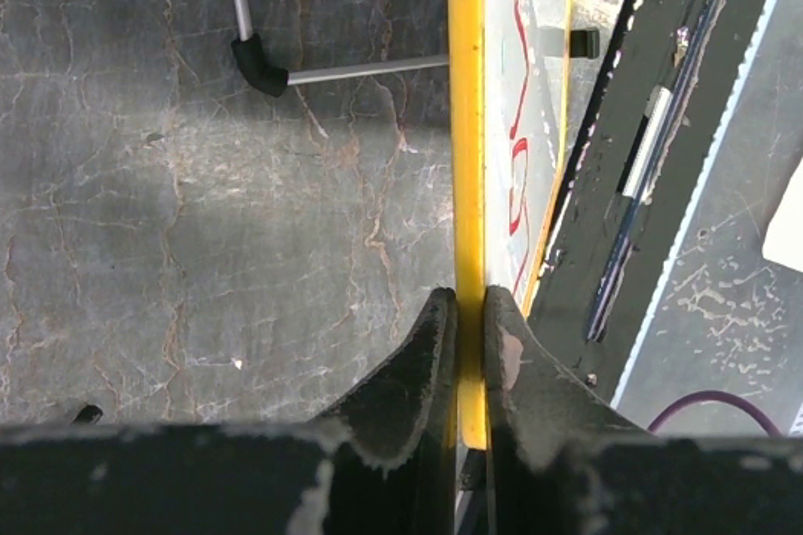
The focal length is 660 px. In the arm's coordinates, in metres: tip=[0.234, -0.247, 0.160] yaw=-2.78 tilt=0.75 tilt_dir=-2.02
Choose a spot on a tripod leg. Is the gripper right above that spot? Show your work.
Tripod leg: at (256, 64)
Where the gripper would land: (262, 147)
Gap right in the picture ~ 0.001 m
Gap up in the picture ~ 0.033 m
Picture right, in the arm's axes = (cos(yaw), sin(yaw)) = (cos(-2.78), sin(-2.78)) = (-0.935, -0.354)
Picture up, in the arm's axes = (-sin(yaw), cos(yaw)) = (0.354, -0.935)
Move = gap right * picture right + gap up * picture up = 0.001 * (-0.935, -0.354) + 0.033 * (0.354, -0.935) = (0.011, -0.031) m
Target = tip + move = (0.234, -0.247) + (0.011, -0.031) = (0.245, -0.278) m
Distance to move = sqrt(0.011**2 + (-0.031)**2) = 0.033 m
Lined up (within 0.02 m)? 0.033 >= 0.02, so no
